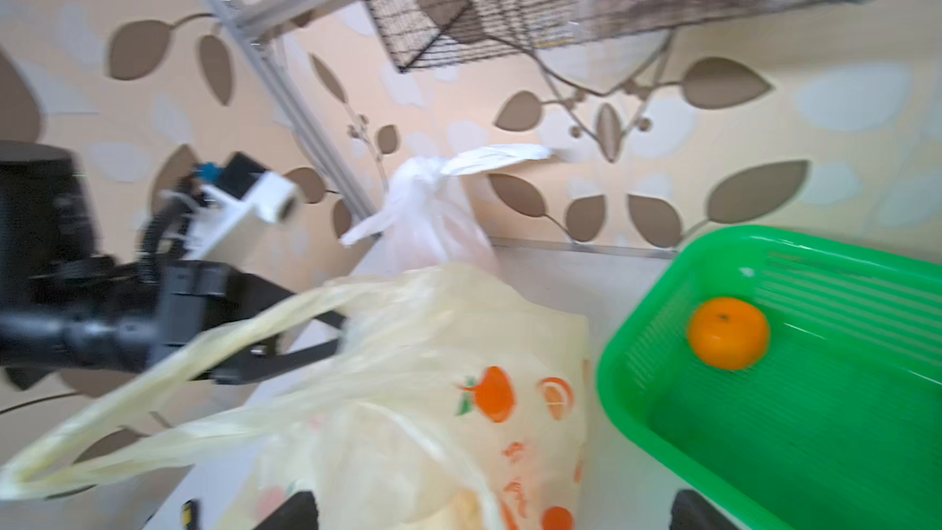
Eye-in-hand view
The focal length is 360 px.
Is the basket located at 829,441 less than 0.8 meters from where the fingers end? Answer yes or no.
yes

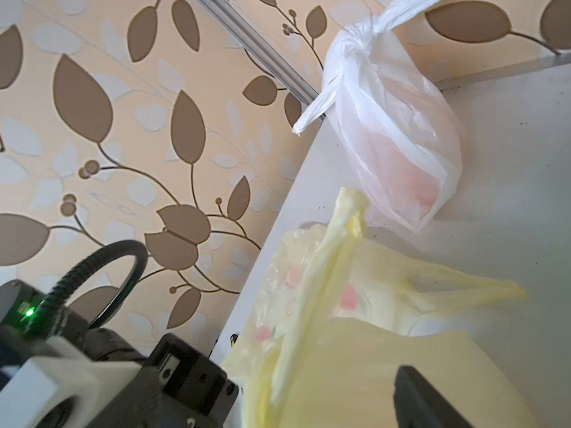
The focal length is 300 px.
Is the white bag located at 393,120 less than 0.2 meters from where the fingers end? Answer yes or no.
no

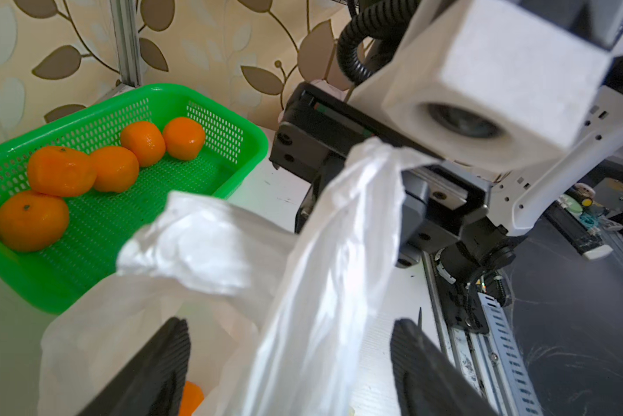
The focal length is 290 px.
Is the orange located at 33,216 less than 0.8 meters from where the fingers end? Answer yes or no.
yes

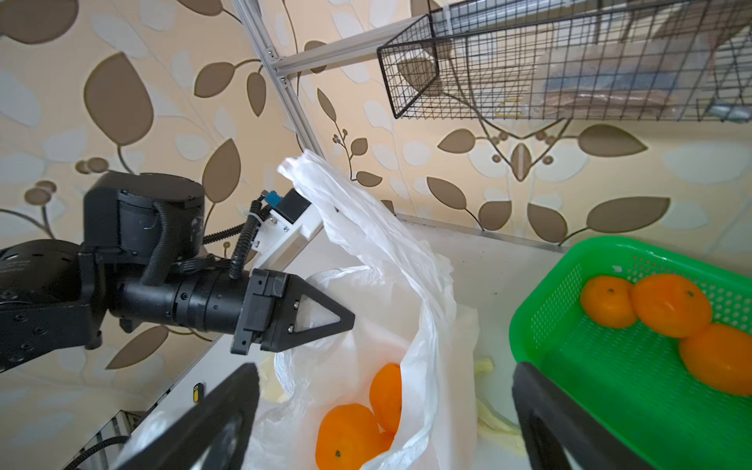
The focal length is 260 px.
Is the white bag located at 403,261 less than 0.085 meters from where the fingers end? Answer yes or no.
no

